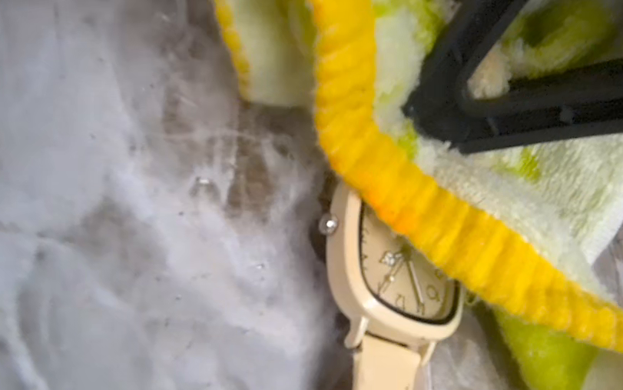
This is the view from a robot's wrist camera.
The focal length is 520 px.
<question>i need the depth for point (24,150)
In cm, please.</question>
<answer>9.5 cm</answer>
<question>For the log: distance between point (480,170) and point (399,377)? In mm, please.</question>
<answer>46 mm</answer>
